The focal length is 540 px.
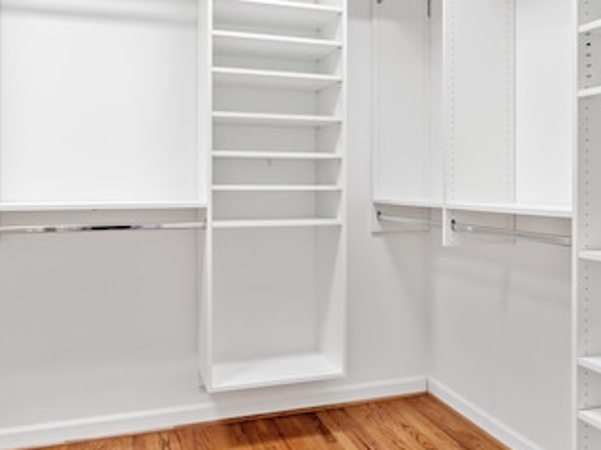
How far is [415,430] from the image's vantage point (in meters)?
2.67

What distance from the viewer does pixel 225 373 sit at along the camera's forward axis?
2589mm

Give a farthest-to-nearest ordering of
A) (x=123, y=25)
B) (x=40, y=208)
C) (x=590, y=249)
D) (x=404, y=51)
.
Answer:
1. (x=404, y=51)
2. (x=123, y=25)
3. (x=40, y=208)
4. (x=590, y=249)

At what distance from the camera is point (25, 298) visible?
2447mm

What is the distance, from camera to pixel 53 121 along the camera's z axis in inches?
95.3

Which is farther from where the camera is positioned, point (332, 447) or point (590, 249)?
point (332, 447)

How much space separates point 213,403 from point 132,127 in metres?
1.41

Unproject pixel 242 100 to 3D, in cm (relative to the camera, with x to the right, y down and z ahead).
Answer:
(-30, -63, 269)

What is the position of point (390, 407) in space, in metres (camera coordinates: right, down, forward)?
(0.47, 0.96, 2.94)

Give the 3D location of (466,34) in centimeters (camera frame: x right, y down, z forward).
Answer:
(72, -84, 235)

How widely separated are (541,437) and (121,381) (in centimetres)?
189

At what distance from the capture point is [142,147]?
2557 mm

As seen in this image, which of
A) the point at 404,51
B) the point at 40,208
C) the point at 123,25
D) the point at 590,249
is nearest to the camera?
the point at 590,249

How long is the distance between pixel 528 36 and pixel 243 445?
2219mm

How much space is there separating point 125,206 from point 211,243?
1.40ft

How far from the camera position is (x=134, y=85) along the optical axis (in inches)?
99.6

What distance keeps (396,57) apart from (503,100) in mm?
753

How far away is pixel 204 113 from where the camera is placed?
2331mm

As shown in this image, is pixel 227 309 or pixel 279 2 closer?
pixel 279 2

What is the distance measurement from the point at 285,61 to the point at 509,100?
1.11 metres

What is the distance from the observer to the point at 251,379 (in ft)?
8.24

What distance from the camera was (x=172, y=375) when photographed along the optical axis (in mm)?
2683
